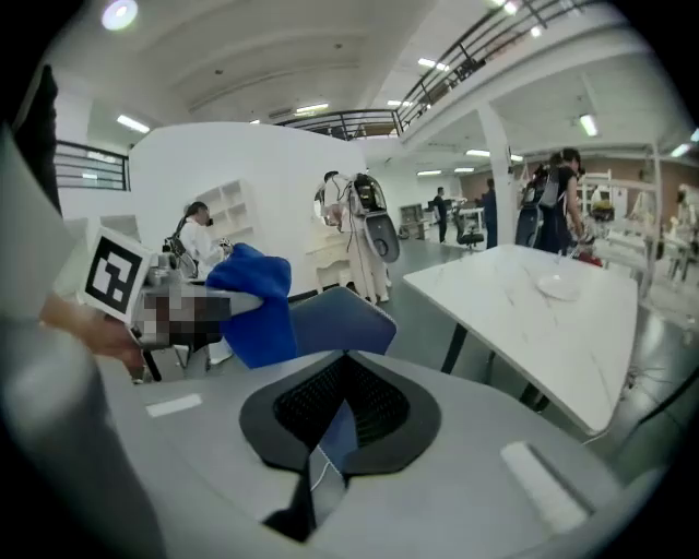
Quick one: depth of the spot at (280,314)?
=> roughly 0.6ft
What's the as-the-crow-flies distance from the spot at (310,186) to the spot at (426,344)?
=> roughly 7.4ft
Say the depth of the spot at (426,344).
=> roughly 4.0ft
